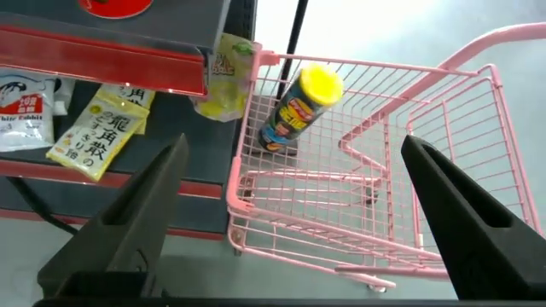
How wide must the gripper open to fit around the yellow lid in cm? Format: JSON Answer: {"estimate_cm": 6.6}
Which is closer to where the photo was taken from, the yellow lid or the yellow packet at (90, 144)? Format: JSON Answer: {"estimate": "yellow lid"}
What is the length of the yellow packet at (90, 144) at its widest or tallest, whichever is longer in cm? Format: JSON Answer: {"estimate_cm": 18.4}
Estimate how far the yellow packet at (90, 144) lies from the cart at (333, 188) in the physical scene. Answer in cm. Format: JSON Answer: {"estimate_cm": 88.9}
